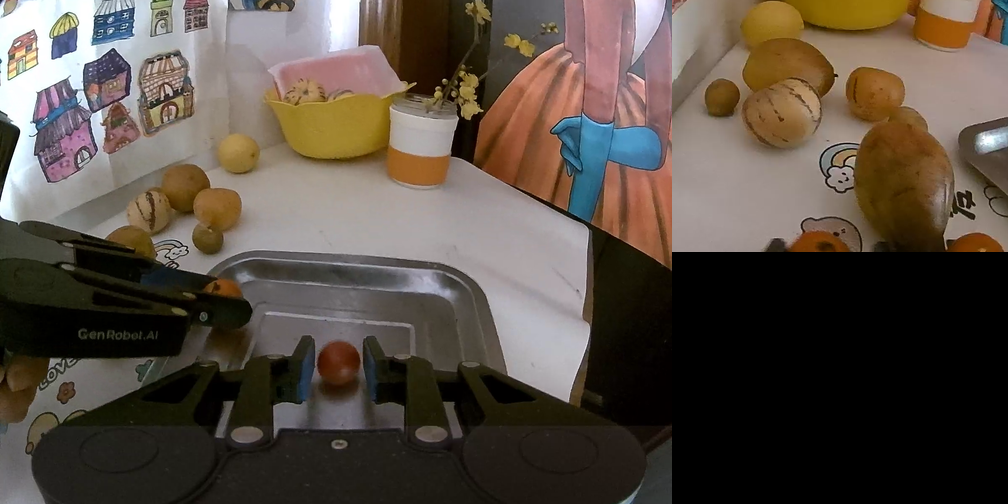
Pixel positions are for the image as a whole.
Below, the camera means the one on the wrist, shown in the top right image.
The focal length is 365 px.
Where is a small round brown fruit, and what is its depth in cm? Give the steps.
Pixel: (722, 98)
Edge pixels: (722, 78), (722, 117)
Apparent size = 117 - 78 = 39 px
Real size ~ 2.8 cm
Distance from the camera = focal length * real size / apparent size = 365 * 2.8 / 39 = 26.2 cm
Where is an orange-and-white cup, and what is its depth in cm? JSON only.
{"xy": [946, 11], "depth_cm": 40.9}
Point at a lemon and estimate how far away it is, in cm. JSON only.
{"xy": [772, 23], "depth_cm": 33.2}
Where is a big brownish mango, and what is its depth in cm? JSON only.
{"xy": [904, 185], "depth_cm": 16.4}
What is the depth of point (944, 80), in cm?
36.6
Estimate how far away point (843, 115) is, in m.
0.283
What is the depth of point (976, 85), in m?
0.371
